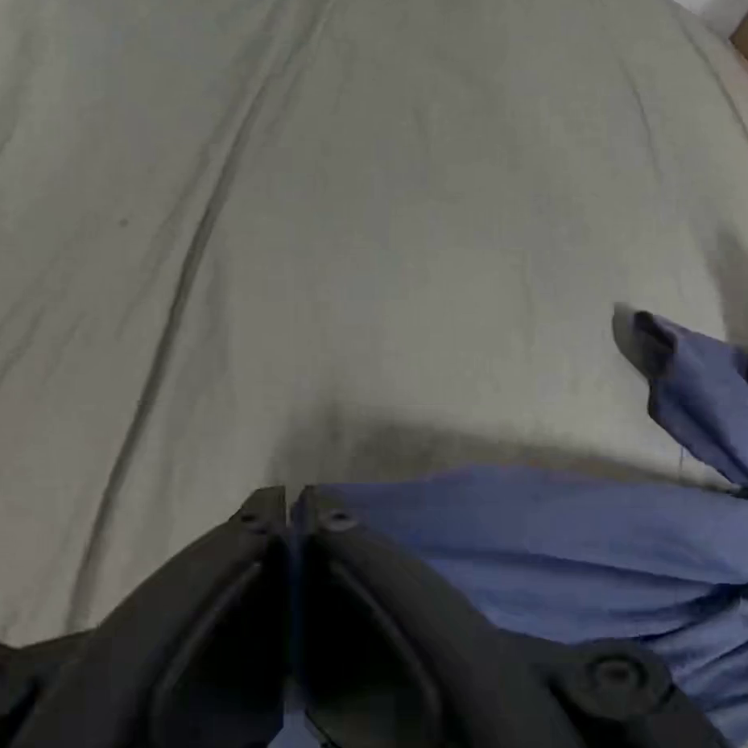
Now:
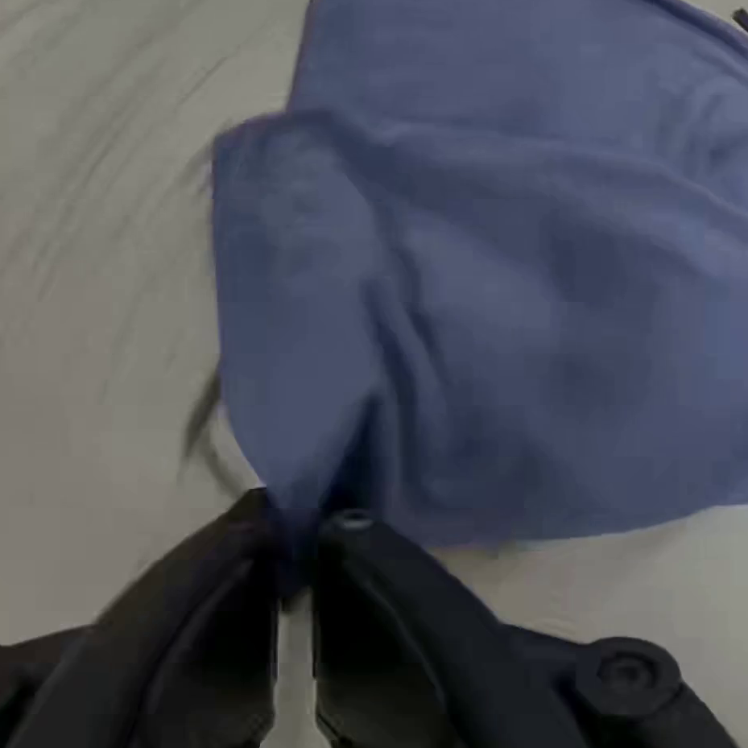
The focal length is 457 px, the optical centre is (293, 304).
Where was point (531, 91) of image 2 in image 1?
hidden
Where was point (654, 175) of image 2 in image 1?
hidden
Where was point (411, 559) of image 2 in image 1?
on the gripper
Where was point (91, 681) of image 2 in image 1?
on the gripper
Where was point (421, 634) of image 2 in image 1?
on the gripper
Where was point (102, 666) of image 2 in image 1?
on the gripper
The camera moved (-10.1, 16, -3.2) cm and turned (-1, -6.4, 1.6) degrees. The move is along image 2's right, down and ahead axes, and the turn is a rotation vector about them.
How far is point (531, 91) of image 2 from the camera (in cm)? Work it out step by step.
Same point in image 1: hidden, so can't triangulate
Depth ~ 17.2 cm
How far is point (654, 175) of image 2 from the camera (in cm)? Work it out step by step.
Same point in image 1: hidden, so can't triangulate
Depth ~ 15.3 cm
